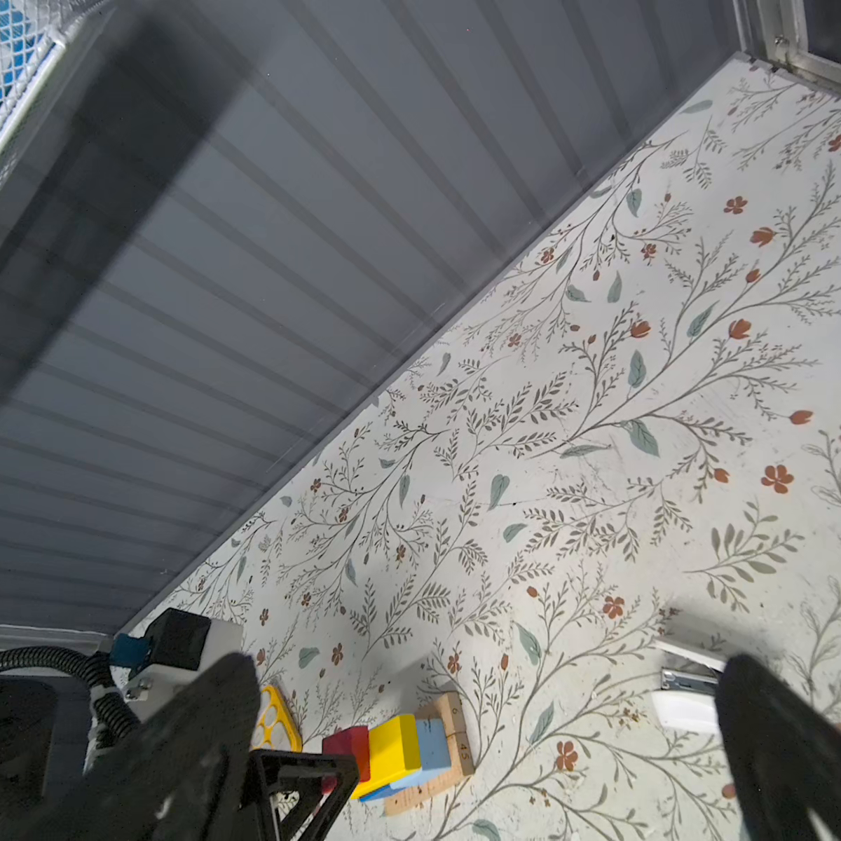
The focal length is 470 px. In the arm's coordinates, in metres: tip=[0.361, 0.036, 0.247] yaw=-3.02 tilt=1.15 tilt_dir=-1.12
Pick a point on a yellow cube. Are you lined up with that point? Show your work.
Yellow cube: pixel (393, 740)
Going straight down, the gripper lands at: (737, 710)
Error right in the picture: about -0.201 m
Error up in the picture: about -0.011 m
Picture right, in the arm's axes = (cos(yaw), sin(yaw)) = (cos(-3.02), sin(-3.02)) = (-0.993, -0.121)
Picture up, in the arm's axes = (-sin(yaw), cos(yaw)) = (0.121, -0.993)
Move = error right * picture right + error up * picture up = -0.201 * (-0.993, -0.121) + (-0.011) * (0.121, -0.993) = (0.198, 0.035) m
Target = tip + move = (0.361, 0.036) + (0.198, 0.035) = (0.559, 0.071) m
Length of the move = sqrt(0.198^2 + 0.035^2) = 0.201 m
Lined up (within 0.02 m)? 0.201 >= 0.02, so no
